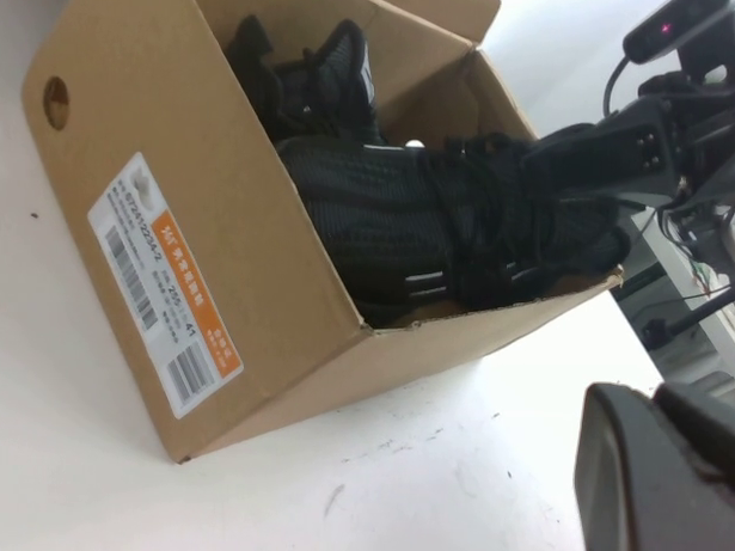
> Identify whichever of the spot at pixel (665,397) and the spot at pixel (181,496) lies farther from the camera. Tell me briefly.
The spot at pixel (181,496), I'd say.
> Find the real distance, not the image one, between the spot at pixel (665,397) and the spot at pixel (177,136). Tell me briefly.
Roughly 24.4 cm in a straight line.
> What is the Euclidean distance between the spot at pixel (178,531) and the spot at pixel (467,37)? Tell me briefly.
They're about 42.3 cm apart.
> From where the camera sits, does the spot at pixel (178,531) lie nearer than the spot at pixel (634,124)?
Yep.
> Is it more than 100 cm from the camera to the spot at pixel (467,37)?
Nope.
> What's the straight distance from the spot at pixel (181,496) over to the spot at pixel (709,416)? Tell me briefly.
My estimate is 26.5 cm.
> Can you tell if the spot at pixel (709,416) is closer to the camera than the spot at pixel (177,136)?
Yep.
